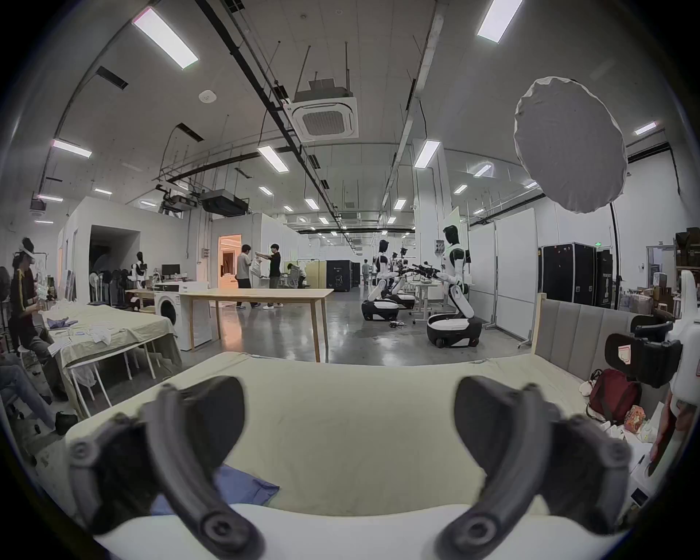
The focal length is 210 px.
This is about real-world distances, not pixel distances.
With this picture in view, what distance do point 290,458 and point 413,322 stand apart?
3.515m

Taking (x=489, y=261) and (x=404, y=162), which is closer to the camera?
(x=489, y=261)

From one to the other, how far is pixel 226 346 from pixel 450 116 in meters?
7.197

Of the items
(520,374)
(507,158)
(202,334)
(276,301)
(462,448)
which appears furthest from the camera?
(507,158)

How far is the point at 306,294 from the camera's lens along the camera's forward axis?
6.697 ft

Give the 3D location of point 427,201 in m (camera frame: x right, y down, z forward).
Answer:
(2.332, -2.424, 5.743)

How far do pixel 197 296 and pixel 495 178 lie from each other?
33.068 feet

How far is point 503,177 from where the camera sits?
614.3 centimetres

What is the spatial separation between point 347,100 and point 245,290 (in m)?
2.856

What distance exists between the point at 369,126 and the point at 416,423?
660.9cm

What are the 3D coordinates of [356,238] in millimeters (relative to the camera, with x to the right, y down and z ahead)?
(231, -1761, 8480)

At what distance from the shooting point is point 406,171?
22.411ft

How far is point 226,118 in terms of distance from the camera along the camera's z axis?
3.835 m

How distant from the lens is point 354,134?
294.4cm

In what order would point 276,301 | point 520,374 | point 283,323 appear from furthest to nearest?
point 283,323 → point 276,301 → point 520,374

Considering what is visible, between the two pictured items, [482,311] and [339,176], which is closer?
[482,311]

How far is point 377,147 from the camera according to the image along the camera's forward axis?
19.704 feet

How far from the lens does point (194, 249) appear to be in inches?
243.10

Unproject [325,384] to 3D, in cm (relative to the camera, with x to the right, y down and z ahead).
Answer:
(-11.5, 47.1, 86.1)

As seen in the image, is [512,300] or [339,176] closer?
[512,300]

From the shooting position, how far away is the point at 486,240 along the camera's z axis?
3.168m

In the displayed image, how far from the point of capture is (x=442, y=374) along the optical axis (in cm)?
90.7

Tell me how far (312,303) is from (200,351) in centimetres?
165.6
